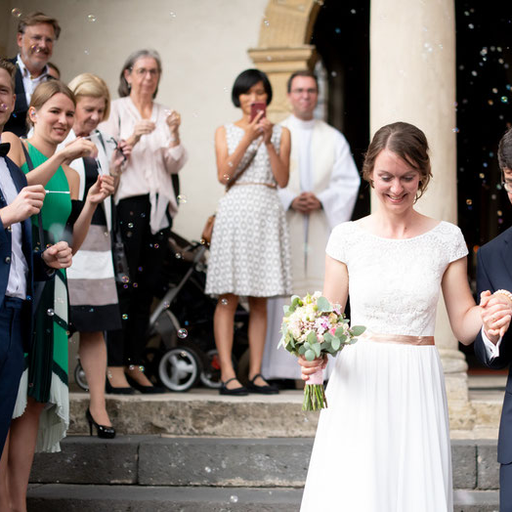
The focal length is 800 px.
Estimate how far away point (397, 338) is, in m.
3.219
